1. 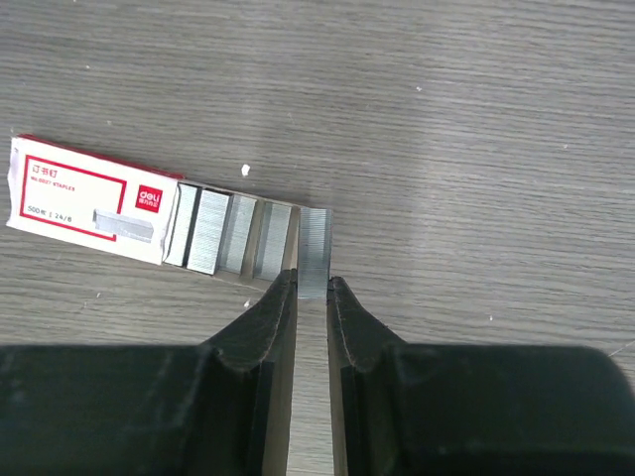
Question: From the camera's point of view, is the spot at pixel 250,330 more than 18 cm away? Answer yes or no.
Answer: No.

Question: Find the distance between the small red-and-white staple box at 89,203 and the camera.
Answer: 16.1 cm or so.

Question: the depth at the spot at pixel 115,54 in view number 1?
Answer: Its depth is about 16.1 cm.

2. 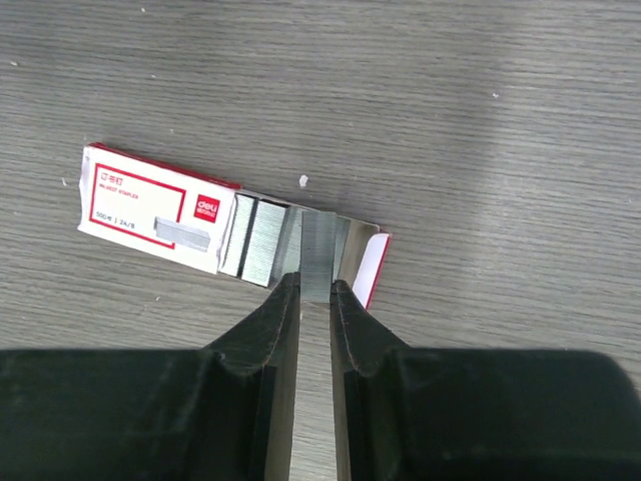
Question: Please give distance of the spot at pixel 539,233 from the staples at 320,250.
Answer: Roughly 8.9 cm.

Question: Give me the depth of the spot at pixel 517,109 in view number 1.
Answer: That's 16.6 cm.

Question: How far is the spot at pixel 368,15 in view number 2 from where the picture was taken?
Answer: Approximately 14.9 cm.

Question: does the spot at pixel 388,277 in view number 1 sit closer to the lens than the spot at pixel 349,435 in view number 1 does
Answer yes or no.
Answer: No.

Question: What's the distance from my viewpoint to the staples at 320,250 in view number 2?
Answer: 14.7 cm, roughly.

